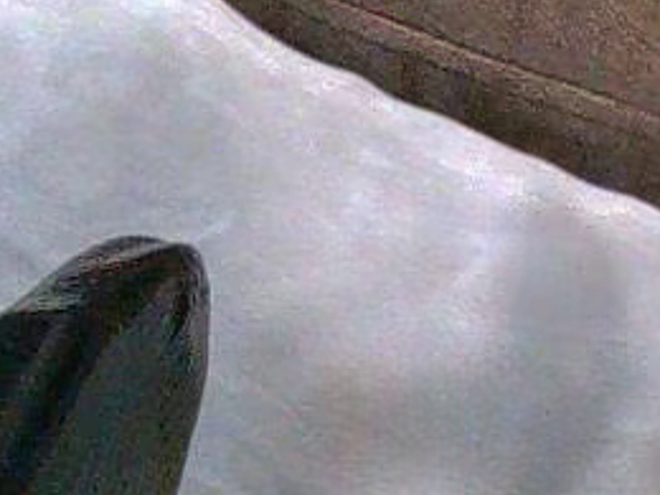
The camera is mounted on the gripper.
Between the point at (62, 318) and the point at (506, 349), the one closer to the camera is the point at (62, 318).
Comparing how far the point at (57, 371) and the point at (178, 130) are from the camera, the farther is the point at (178, 130).
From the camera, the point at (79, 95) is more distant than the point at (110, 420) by 8.5cm.
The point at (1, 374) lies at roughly 7.7cm from the camera.
